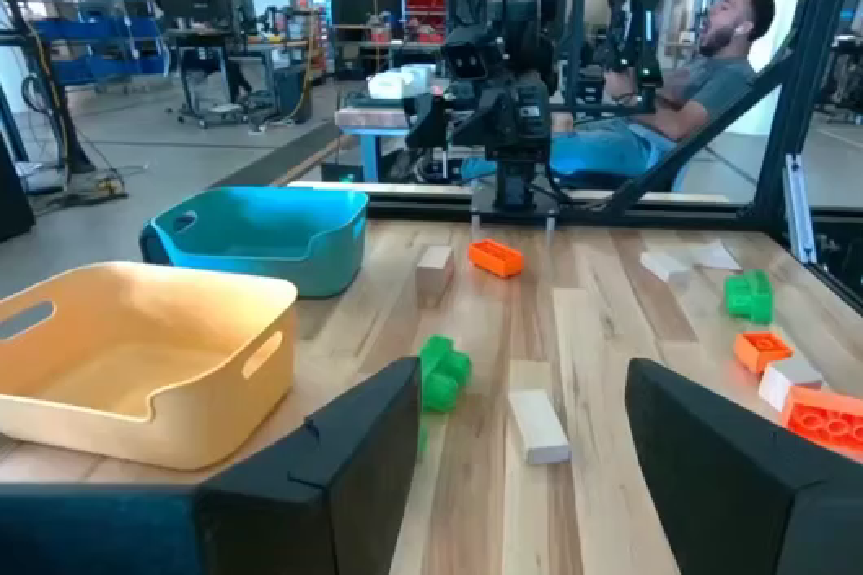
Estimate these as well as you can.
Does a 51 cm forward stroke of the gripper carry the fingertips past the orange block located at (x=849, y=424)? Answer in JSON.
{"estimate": true}
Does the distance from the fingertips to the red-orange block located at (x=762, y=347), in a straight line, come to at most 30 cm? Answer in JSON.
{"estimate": false}
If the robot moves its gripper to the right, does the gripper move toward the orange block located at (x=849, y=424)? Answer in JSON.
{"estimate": true}
